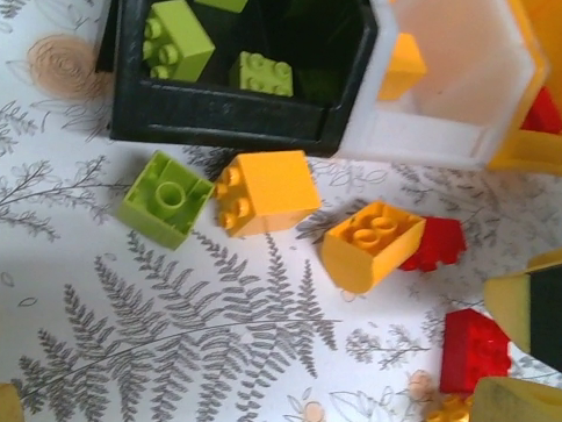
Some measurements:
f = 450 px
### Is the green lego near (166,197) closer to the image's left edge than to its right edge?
yes

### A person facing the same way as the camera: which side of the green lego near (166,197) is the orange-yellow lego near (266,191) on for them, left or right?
right

